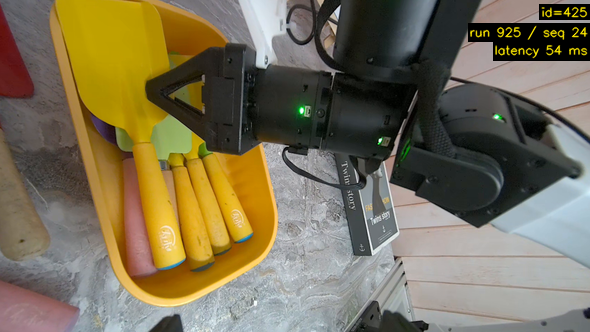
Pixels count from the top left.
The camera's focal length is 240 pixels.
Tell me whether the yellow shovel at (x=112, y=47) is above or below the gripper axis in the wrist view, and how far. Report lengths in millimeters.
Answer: 97 mm up
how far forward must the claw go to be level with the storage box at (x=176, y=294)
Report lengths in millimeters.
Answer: Approximately 70 mm
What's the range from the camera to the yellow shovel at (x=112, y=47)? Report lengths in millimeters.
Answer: Approximately 172 mm
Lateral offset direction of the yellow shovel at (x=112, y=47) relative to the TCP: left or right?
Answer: Left
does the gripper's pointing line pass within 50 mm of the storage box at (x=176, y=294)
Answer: No
